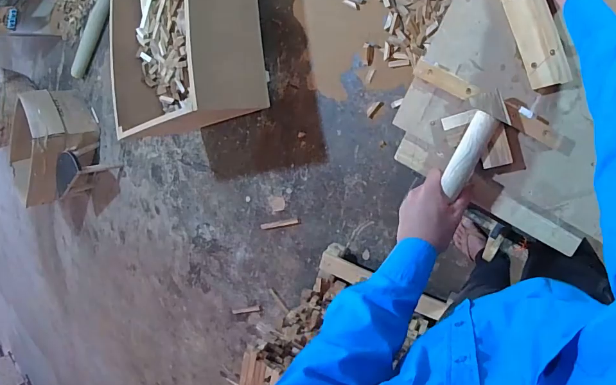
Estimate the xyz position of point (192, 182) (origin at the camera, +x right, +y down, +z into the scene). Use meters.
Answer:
(-0.623, -0.049, 2.067)

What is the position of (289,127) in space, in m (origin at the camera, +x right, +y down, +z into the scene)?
(-0.085, -0.272, 1.678)

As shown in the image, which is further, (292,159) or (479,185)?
(292,159)

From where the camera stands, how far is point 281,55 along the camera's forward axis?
1.648 meters

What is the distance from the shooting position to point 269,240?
1.859 metres

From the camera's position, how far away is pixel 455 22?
53.0cm

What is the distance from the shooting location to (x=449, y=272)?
1.442m

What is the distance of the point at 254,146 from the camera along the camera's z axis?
1.790 meters

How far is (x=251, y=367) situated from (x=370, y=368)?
0.785 meters

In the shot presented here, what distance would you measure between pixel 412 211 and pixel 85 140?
8.510ft

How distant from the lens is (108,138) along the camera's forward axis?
2.406 meters

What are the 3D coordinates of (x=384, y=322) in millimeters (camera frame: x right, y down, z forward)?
(87, 159, 459)

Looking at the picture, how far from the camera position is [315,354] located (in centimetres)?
42.2

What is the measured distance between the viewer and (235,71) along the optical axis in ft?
5.344

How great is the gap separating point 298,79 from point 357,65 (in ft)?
0.925

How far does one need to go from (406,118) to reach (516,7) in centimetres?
24.3

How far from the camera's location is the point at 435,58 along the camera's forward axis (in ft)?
1.828

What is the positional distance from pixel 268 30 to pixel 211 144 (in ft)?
2.033

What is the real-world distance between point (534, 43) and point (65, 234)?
148.50 inches
